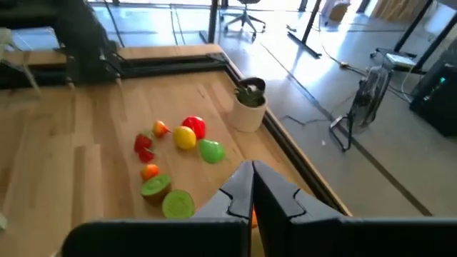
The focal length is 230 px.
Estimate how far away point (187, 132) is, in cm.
46.3
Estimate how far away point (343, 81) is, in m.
2.615
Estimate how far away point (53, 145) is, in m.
0.434
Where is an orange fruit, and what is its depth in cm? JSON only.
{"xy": [150, 171], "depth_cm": 40.0}
